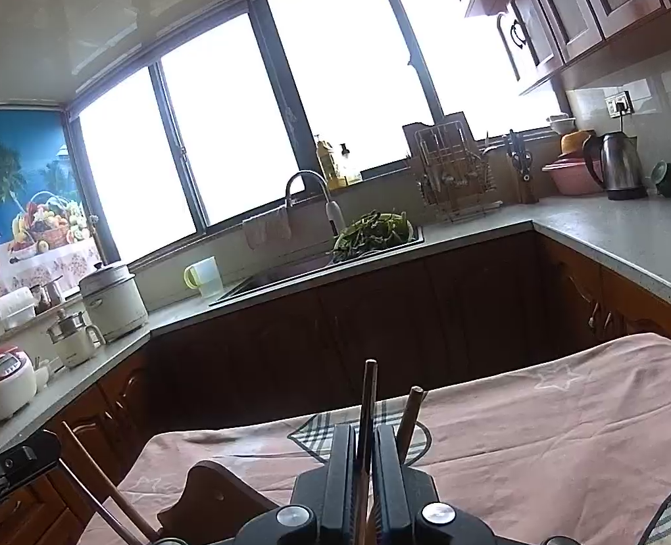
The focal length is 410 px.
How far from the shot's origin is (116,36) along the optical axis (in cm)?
167.1

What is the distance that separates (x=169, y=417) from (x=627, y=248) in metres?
1.565

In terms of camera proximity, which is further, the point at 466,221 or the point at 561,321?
the point at 466,221

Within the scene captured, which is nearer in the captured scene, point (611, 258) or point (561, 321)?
point (611, 258)

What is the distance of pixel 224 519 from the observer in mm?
158

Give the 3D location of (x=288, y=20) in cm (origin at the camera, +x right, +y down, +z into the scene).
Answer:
(-26.2, -135.3, 184.3)

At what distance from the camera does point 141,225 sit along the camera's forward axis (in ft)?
7.292

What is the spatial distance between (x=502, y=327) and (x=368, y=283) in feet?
1.498

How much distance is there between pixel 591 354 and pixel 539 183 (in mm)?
1255

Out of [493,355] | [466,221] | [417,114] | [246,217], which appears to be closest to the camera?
[493,355]

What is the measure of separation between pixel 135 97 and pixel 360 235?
1.685 m

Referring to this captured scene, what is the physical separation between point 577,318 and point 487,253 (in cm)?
36.7

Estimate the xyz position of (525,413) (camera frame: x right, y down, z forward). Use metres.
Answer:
(0.205, 0.147, 0.383)

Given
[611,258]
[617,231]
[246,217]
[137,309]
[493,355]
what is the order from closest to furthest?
[611,258], [617,231], [493,355], [137,309], [246,217]

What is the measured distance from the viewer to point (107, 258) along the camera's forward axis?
7.321 ft

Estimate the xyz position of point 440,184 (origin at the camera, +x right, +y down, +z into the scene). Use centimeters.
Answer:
(40.0, -35.0, 151.6)

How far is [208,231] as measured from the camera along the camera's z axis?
2106mm

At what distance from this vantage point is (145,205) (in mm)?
2192

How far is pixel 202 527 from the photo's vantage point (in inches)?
6.51

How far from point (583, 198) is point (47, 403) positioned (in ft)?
6.249

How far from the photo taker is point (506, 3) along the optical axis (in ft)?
4.239

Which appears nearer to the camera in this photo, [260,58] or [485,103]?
[485,103]

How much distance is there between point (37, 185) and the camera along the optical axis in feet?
5.836
